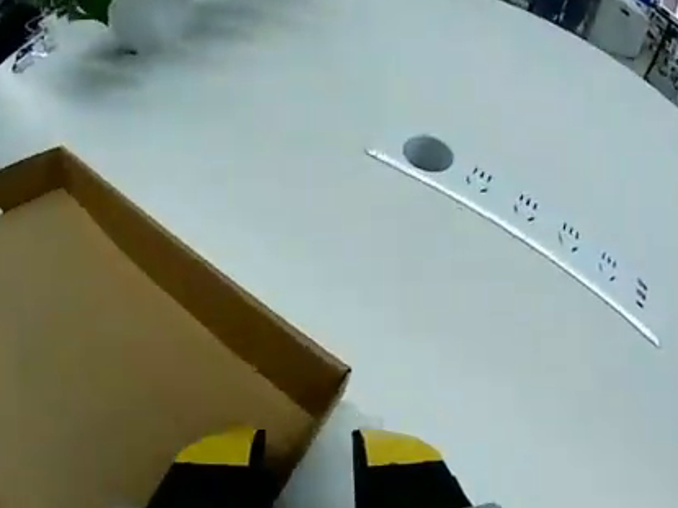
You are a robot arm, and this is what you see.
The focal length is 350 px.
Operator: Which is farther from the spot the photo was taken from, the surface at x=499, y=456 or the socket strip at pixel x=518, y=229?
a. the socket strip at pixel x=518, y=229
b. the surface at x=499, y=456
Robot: a.
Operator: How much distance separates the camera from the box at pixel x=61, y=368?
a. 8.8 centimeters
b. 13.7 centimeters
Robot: b.
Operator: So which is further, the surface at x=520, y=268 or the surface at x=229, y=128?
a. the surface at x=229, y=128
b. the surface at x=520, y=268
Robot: a.
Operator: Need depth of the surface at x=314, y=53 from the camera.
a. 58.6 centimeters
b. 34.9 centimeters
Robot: b.
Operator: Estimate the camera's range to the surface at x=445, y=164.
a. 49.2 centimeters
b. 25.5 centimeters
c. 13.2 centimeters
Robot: b.
